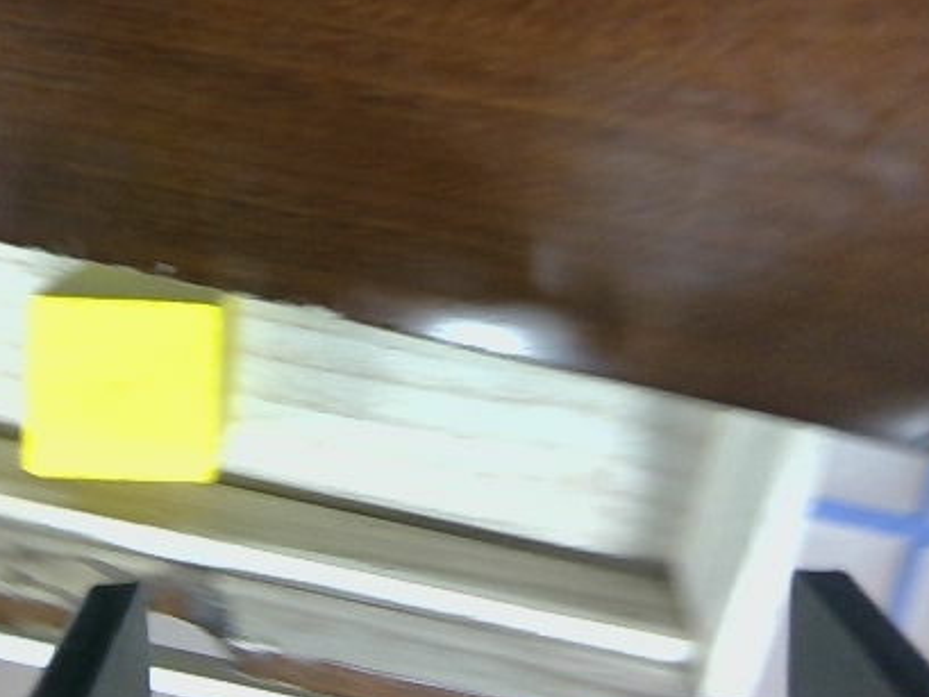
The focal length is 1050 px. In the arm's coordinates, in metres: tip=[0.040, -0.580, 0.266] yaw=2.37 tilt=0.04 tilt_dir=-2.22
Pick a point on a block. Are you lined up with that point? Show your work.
Block: at (123, 389)
Going straight down, the gripper lands at: (426, 368)
Gap right in the image ≈ -0.088 m
Gap up in the image ≈ 0.002 m
Image right, in the arm's axes = (cos(yaw), sin(yaw)) = (cos(2.37), sin(2.37)) = (-0.717, 0.697)
Image up, in the arm's axes = (-sin(yaw), cos(yaw)) = (-0.697, -0.717)
Move = gap right × image right + gap up × image up = -0.088 × (-0.717, 0.697) + 0.002 × (-0.697, -0.717) = (0.062, -0.063) m
Target = tip + move = (0.040, -0.580) + (0.062, -0.063) = (0.102, -0.643) m
Distance to move = √(0.062² + (-0.063)²) = 0.088 m
Lined up (within 0.02 m)? 0.088 ≥ 0.02, so no
